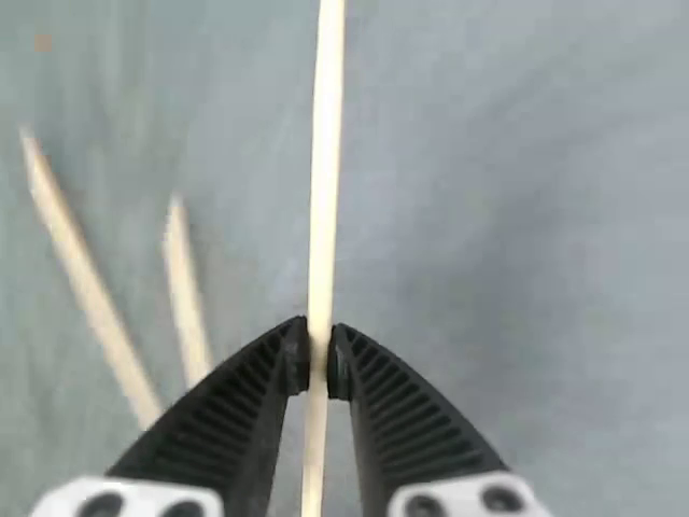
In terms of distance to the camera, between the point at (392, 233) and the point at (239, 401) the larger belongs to the point at (392, 233).
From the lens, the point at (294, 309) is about 23 cm away.
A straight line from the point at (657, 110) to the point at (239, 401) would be 29 cm long.
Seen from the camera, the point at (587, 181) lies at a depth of 27 cm.
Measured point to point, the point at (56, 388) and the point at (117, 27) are 15 cm apart.
